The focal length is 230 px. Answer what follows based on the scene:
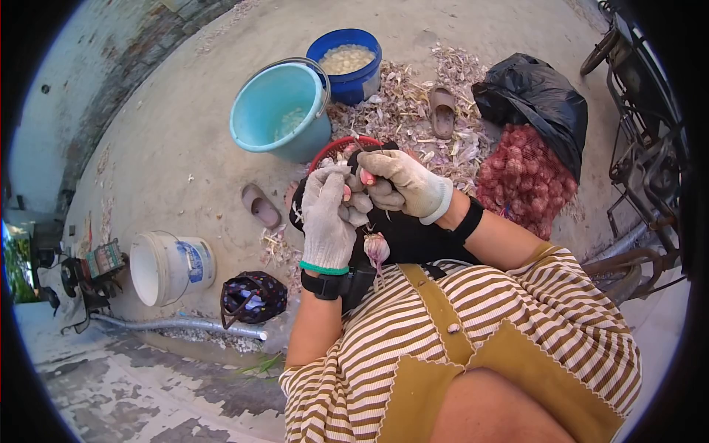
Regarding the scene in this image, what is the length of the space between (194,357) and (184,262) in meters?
0.668

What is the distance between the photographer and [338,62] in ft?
2.219

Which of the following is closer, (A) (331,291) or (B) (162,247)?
(A) (331,291)

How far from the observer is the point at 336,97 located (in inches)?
29.61

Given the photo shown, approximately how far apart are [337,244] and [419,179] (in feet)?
0.424

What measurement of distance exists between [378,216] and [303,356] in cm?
27.2

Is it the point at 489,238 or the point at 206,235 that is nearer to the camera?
the point at 489,238

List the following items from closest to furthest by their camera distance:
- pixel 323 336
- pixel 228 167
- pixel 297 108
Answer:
pixel 323 336 < pixel 297 108 < pixel 228 167

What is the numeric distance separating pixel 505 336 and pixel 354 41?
945 mm

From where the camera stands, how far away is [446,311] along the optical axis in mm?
207

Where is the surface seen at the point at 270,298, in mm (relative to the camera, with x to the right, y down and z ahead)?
(-284, 265, 757)

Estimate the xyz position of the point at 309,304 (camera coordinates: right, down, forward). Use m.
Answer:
(-0.054, 0.108, 0.291)

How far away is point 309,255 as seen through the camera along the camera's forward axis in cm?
28.7

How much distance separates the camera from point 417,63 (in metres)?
0.786

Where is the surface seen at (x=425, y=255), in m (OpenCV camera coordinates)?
(0.142, 0.058, 0.407)

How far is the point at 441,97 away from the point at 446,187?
0.667 meters

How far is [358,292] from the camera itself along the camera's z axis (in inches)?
12.48

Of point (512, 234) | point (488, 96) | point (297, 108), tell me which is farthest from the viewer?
point (297, 108)

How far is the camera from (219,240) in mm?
942

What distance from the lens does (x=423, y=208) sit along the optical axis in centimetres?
28.8

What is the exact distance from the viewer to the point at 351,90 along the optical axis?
69.4 cm

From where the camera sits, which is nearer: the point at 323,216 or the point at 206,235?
the point at 323,216

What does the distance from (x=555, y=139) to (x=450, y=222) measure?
597mm
